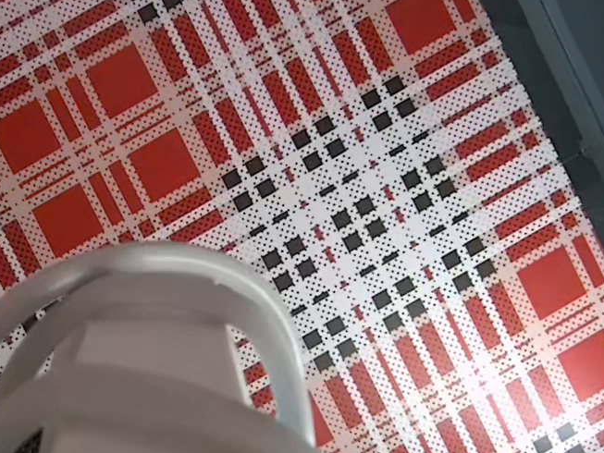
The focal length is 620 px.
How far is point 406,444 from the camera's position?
84.8cm

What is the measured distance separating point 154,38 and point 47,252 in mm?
293

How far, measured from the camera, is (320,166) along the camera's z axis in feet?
2.758

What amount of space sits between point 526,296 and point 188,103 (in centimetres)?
49.7

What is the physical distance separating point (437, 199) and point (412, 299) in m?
0.126

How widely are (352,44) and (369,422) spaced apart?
45.6 cm

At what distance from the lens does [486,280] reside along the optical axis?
34.87 inches

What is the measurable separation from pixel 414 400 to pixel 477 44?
0.438m

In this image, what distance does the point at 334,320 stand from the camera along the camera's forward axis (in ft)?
2.735

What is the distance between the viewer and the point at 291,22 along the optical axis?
33.21 inches

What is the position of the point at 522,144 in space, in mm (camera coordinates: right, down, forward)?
(267, -94, 908)

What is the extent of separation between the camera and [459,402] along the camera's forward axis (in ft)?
2.849

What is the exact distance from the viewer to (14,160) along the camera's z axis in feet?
2.448

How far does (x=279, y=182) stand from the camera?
0.827 m

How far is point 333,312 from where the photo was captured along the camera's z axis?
83.4cm

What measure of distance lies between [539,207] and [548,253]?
0.057 meters

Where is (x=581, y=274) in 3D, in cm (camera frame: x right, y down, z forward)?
(34.5, 6.3, 91.9)

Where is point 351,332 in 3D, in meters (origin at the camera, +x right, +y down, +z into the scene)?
(0.056, 0.131, 0.838)

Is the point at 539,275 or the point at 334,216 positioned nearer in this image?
the point at 334,216
